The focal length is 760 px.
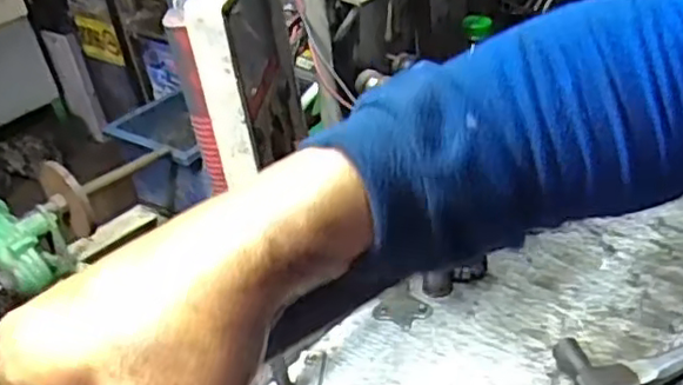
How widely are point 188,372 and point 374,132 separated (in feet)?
0.35

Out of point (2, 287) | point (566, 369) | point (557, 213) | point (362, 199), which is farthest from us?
point (2, 287)

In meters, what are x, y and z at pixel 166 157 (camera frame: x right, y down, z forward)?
(-0.237, -0.049, 1.073)

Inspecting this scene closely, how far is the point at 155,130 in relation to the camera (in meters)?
1.20

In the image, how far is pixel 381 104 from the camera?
0.30 m

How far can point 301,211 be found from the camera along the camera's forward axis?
0.892 feet

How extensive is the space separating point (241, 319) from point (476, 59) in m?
0.14

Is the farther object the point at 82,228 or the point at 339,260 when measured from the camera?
the point at 82,228

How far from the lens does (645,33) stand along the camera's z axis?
29.7 cm

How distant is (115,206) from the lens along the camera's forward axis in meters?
1.21

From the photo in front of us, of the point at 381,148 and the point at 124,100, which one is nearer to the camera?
the point at 381,148

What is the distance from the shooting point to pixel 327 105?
0.69 meters

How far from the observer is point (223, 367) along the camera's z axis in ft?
0.89

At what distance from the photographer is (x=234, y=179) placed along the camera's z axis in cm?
51.6

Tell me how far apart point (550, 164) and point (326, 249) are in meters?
0.10

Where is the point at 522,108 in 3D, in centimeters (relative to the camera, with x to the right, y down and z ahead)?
(7.2, -3.3, 29.5)

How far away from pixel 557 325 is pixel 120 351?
0.58 m

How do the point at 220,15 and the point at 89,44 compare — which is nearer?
the point at 220,15

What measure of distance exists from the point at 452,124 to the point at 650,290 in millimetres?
578

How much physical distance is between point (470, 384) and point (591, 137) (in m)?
0.47

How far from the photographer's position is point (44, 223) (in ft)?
2.82

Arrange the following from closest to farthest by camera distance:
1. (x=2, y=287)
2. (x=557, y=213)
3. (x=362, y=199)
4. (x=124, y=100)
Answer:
(x=362, y=199) → (x=557, y=213) → (x=2, y=287) → (x=124, y=100)

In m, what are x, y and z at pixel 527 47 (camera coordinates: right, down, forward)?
(0.077, -0.060, 0.306)
